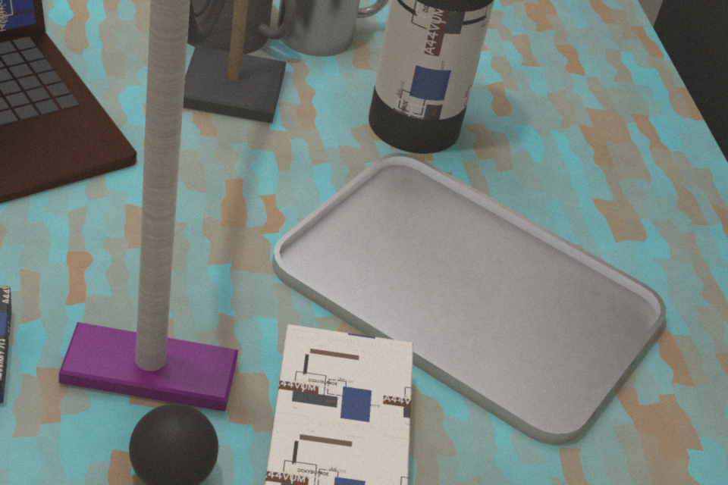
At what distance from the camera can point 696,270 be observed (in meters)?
1.10

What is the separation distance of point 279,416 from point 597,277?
0.34m

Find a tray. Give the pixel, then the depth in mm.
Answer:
[473, 294], 1031 mm

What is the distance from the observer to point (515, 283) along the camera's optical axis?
104.8 centimetres

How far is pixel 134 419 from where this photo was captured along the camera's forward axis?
89.1 cm

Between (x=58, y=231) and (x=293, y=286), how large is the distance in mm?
195

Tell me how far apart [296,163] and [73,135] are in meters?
0.19

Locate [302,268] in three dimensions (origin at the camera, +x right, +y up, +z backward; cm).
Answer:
(-5.0, -2.1, -102.2)

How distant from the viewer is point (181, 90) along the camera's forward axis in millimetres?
742

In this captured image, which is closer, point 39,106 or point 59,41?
point 39,106

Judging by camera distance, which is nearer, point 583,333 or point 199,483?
point 199,483

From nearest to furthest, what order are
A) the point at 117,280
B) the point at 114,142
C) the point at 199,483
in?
the point at 199,483
the point at 117,280
the point at 114,142

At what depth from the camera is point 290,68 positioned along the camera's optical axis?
1.22 meters

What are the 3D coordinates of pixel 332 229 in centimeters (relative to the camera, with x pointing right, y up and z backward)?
(-2.7, 1.1, -106.1)

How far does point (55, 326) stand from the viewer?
943 mm

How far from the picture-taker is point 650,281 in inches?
42.49

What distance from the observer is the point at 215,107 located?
114.8 cm

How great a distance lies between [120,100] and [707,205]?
54.9cm
